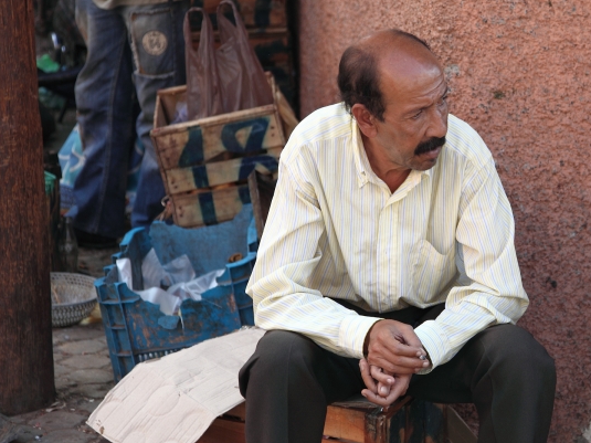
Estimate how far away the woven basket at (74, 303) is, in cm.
512.9
